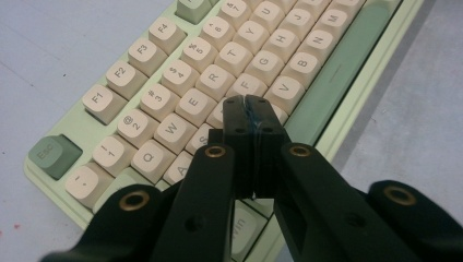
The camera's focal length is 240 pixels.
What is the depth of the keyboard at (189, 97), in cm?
13.6
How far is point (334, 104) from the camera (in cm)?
12.5
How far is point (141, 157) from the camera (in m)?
0.121
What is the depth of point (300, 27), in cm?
14.1
